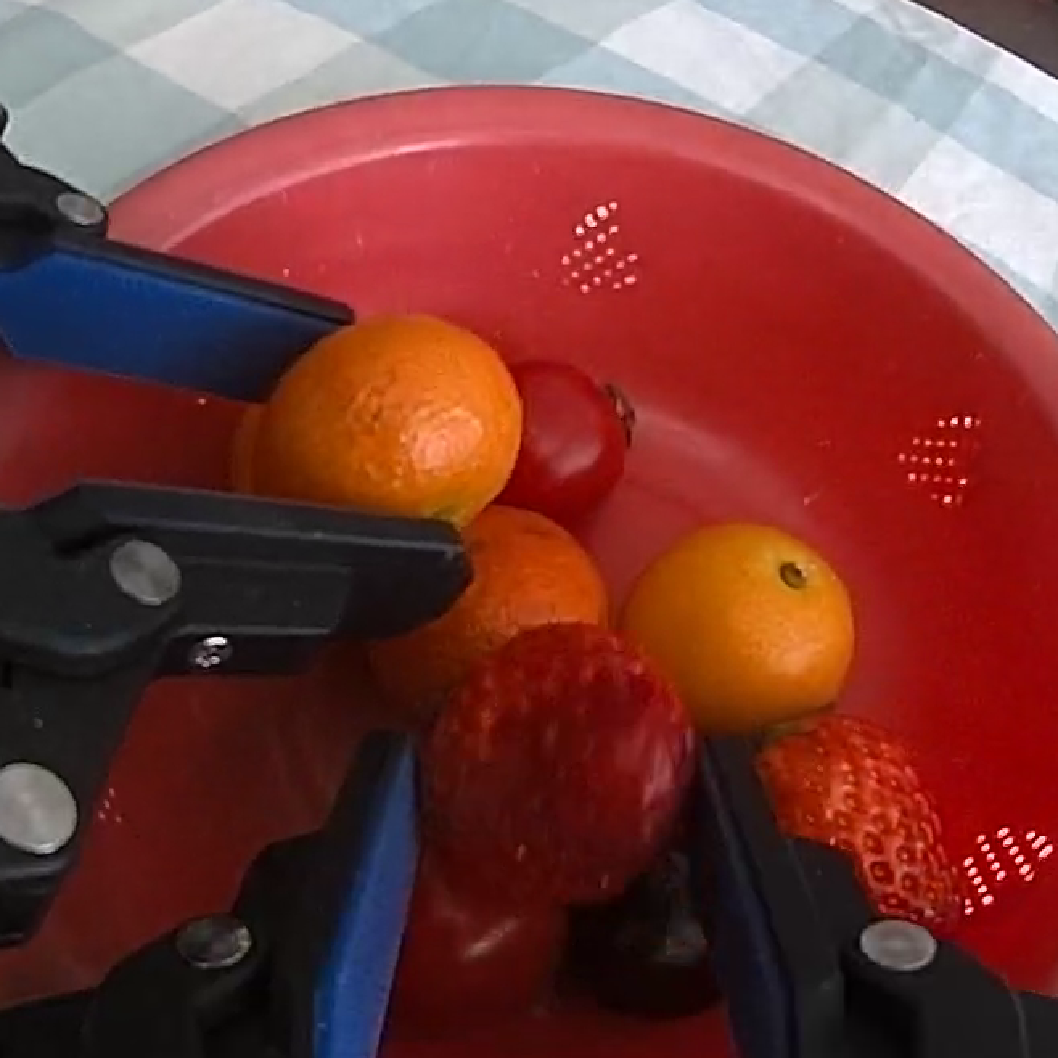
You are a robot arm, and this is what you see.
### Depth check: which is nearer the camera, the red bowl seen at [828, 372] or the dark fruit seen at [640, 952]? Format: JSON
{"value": "dark fruit"}

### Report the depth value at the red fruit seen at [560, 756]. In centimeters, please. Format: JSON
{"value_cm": 10.5}

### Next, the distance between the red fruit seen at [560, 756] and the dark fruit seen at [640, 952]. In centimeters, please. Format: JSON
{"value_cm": 4.7}

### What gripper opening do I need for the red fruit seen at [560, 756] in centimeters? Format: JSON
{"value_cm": 3.1}

